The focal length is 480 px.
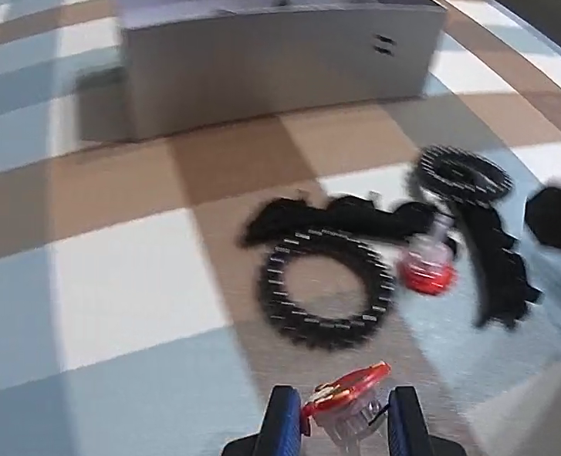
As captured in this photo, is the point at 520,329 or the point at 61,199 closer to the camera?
the point at 520,329

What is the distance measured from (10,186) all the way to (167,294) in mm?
113

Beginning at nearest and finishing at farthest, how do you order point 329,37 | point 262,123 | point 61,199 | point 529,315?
point 529,315 → point 61,199 → point 329,37 → point 262,123

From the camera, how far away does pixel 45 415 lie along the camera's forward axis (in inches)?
5.49

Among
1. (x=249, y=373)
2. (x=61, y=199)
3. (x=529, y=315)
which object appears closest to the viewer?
(x=249, y=373)

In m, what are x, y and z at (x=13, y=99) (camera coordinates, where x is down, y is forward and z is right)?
(-0.088, 0.270, -0.177)

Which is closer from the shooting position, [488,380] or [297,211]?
[488,380]

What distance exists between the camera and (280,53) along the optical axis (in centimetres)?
23.3

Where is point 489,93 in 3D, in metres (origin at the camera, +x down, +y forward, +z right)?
(-0.101, 0.310, 0.146)

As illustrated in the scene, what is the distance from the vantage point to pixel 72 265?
0.603ft

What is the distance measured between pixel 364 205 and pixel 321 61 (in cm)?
9.2

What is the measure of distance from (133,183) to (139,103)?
4.0 centimetres

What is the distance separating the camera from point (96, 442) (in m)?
0.14

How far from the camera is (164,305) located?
173mm

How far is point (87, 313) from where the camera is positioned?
16.9 cm

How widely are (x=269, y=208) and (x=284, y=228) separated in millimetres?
11

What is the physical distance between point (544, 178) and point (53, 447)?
0.28 metres

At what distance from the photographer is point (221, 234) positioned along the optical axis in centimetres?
19.9

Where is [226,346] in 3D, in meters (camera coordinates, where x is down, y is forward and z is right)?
(0.041, 0.163, -0.020)

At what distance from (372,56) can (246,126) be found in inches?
3.17

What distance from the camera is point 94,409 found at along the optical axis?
0.470 ft

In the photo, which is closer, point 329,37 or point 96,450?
point 96,450

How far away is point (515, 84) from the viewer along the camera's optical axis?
0.33 metres
